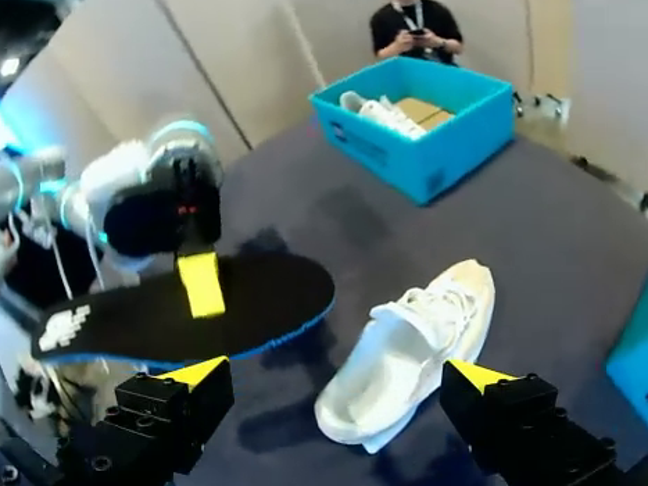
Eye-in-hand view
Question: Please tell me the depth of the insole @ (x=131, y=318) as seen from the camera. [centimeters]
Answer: 15.6 cm

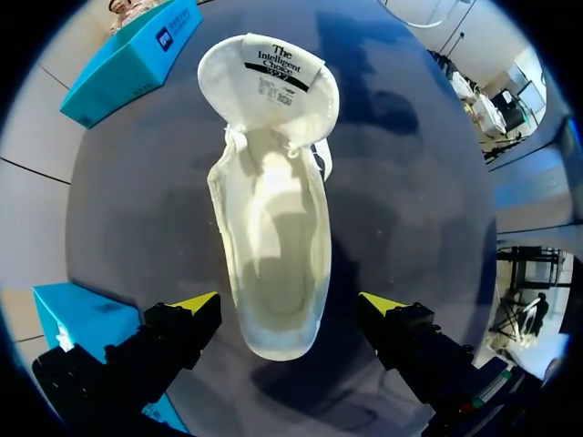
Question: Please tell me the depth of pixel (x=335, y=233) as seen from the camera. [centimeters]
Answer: 21.3 cm

